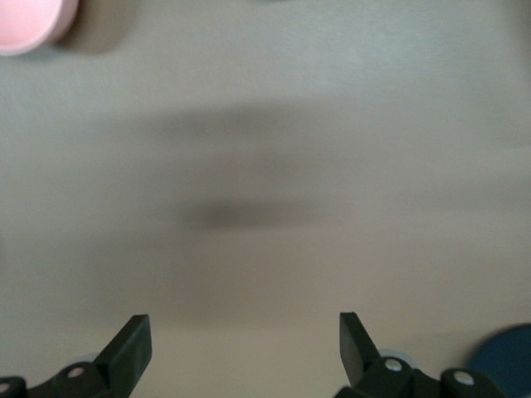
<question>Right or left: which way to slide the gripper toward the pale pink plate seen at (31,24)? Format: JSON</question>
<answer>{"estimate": "left"}</answer>
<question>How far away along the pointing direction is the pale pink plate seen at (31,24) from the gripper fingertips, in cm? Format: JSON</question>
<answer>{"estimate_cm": 17.9}</answer>
